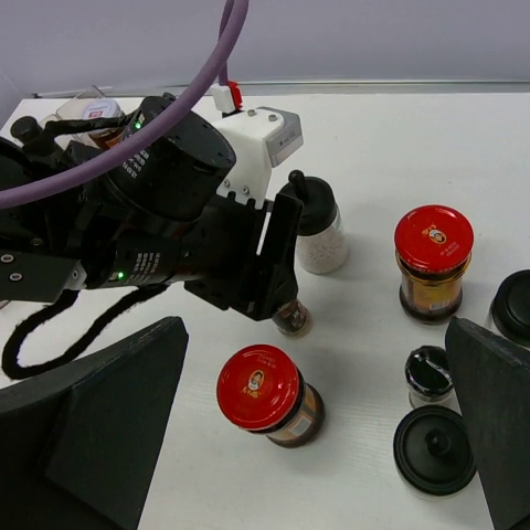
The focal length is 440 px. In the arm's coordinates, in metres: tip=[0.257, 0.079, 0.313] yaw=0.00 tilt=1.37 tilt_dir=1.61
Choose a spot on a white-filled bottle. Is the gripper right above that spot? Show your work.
White-filled bottle: at (320, 234)
Spot straight below the gripper: (381, 442)
Offset right in the image ≈ -0.044 m
Offset up in the image ≈ 0.194 m
Image right, in the arm's axes = (cos(yaw), sin(yaw)) = (cos(0.00), sin(0.00)) = (1.000, 0.000)
Image up, in the arm's axes = (-sin(yaw), cos(yaw)) = (0.000, 1.000)
Move = offset right · image right + offset up · image up = -0.044 · (1.000, 0.000) + 0.194 · (0.000, 1.000) = (-0.044, 0.194) m
Target = tip + move = (0.257, 0.079) + (-0.044, 0.194) = (0.213, 0.273) m
Distance to move = √((-0.044)² + 0.194²) = 0.199 m
Lined up (within 0.02 m)? 0.199 ≥ 0.02, so no
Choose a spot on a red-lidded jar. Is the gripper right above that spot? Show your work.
Red-lidded jar: at (257, 389)
Spot straight below the gripper: (381, 442)
Offset right in the image ≈ -0.083 m
Offset up in the image ≈ 0.024 m
Image right, in the arm's axes = (cos(yaw), sin(yaw)) = (cos(0.00), sin(0.00)) = (1.000, 0.000)
Image up, in the arm's axes = (-sin(yaw), cos(yaw)) = (0.000, 1.000)
Move = offset right · image right + offset up · image up = -0.083 · (1.000, 0.000) + 0.024 · (0.000, 1.000) = (-0.083, 0.024) m
Target = tip + move = (0.257, 0.079) + (-0.083, 0.024) = (0.174, 0.103) m
Distance to move = √((-0.083)² + 0.024²) = 0.086 m
Lined up (within 0.02 m)? 0.086 ≥ 0.02, so no
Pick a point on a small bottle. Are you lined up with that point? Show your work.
Small bottle: at (430, 373)
Spot straight below the gripper: (381, 442)
Offset right in the image ≈ 0.048 m
Offset up in the image ≈ 0.037 m
Image right, in the arm's axes = (cos(yaw), sin(yaw)) = (cos(0.00), sin(0.00)) = (1.000, 0.000)
Image up, in the arm's axes = (-sin(yaw), cos(yaw)) = (0.000, 1.000)
Move = offset right · image right + offset up · image up = 0.048 · (1.000, 0.000) + 0.037 · (0.000, 1.000) = (0.048, 0.037) m
Target = tip + move = (0.257, 0.079) + (0.048, 0.037) = (0.305, 0.116) m
Distance to move = √(0.048² + 0.037²) = 0.061 m
Lined up (within 0.02 m)? 0.061 ≥ 0.02, so no
